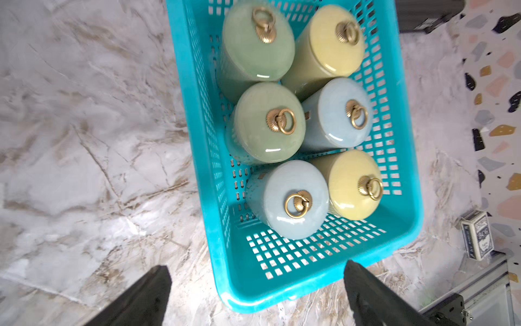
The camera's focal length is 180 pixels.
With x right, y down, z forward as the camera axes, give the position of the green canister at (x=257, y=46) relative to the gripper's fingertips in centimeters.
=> (0.0, -16.1, 8.2)
